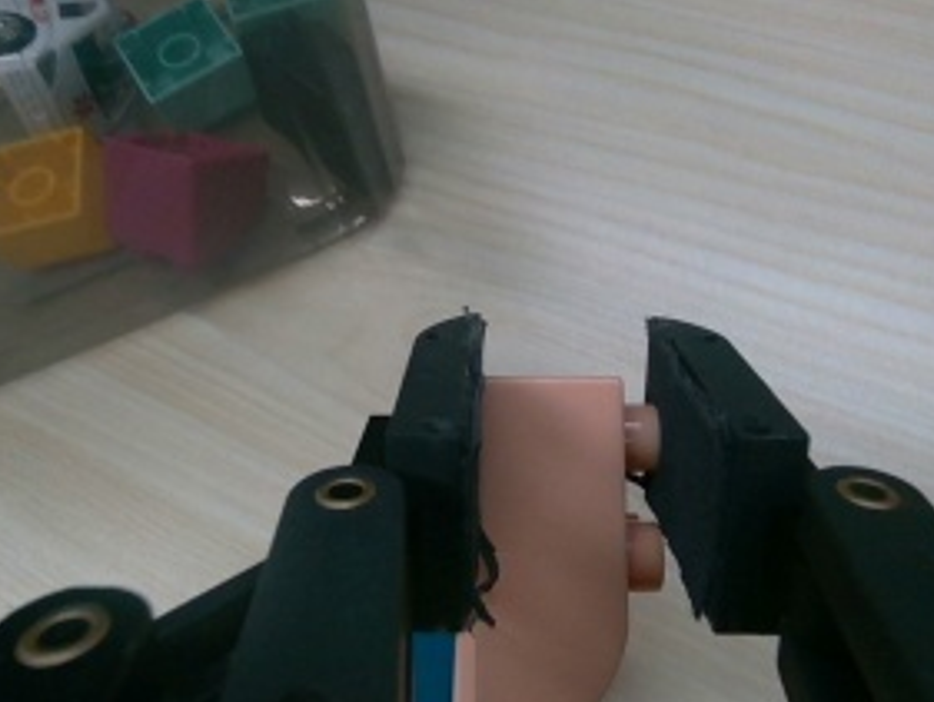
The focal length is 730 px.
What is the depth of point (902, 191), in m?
0.202
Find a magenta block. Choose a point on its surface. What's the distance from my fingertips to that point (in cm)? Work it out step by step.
Where the fingertips would meet: pixel (561, 371), depth ≈ 11.2 cm
Magenta block: pixel (184, 181), depth ≈ 20.2 cm
Ahead = object depth - fingertip depth = 20.2 - 11.2 = 9.0 cm
Right of the fingertips ≈ -9.8 cm
Down from the fingertips ≈ -4.8 cm
Straight-line distance = √(ahead² + right² + down²) = √(9.0² + (-9.8)² + (-4.8)²) = 14.1 cm
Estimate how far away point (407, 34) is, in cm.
25.1
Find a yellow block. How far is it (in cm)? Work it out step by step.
Location: (38, 191)
Edges: (29, 141), (44, 264)
Apparent size = √((44 - 29)² + (264 - 141)²) = 124 px
True size ≈ 3.6 cm
Depth = focal length · true size / apparent size = 730 · 3.6 / 124 = 21.2 cm
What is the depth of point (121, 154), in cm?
20.4
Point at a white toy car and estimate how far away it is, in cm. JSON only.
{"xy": [48, 21], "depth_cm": 21.1}
